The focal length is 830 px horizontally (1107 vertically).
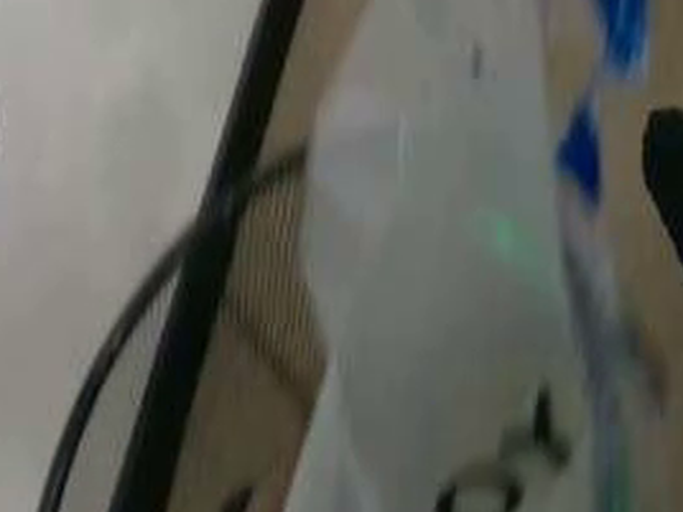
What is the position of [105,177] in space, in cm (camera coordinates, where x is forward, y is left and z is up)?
(64.5, 19.0, 4.7)

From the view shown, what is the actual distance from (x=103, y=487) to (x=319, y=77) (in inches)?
14.25

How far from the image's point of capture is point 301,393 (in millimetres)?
660

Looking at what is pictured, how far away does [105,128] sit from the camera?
2.120 feet

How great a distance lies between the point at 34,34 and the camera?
0.587m

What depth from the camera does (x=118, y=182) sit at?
0.656 m

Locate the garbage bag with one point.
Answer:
(470, 273)

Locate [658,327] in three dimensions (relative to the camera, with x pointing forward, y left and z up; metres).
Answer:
(0.555, -0.199, -0.032)

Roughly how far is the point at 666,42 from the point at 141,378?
1.469 feet

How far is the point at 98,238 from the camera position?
63.4 cm

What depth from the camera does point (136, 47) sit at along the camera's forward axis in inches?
26.75

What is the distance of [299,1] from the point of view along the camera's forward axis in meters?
0.893

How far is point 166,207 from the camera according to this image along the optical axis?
2.317 feet
